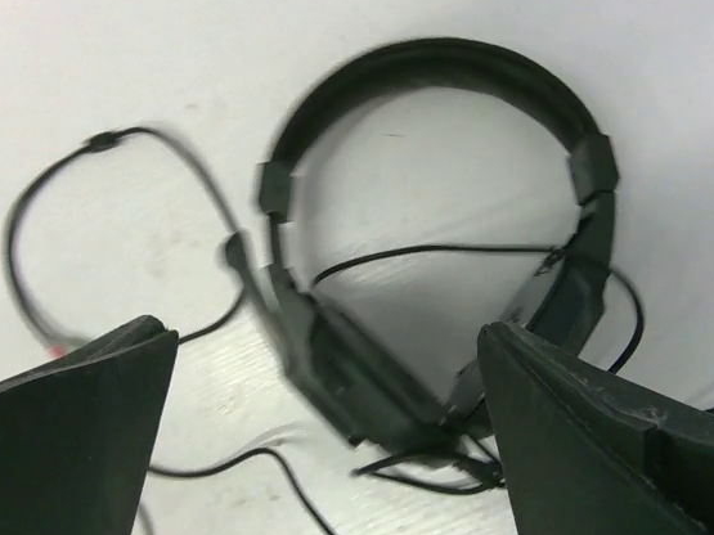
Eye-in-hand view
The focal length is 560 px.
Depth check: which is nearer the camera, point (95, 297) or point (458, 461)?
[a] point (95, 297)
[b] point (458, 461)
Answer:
[b] point (458, 461)
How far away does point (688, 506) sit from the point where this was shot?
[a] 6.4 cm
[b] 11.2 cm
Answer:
[a] 6.4 cm
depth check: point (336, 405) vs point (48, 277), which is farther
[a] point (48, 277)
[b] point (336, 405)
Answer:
[a] point (48, 277)
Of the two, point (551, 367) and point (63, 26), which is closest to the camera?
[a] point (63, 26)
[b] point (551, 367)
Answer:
[b] point (551, 367)
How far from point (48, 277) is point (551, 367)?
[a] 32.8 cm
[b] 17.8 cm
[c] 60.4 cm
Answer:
[a] 32.8 cm
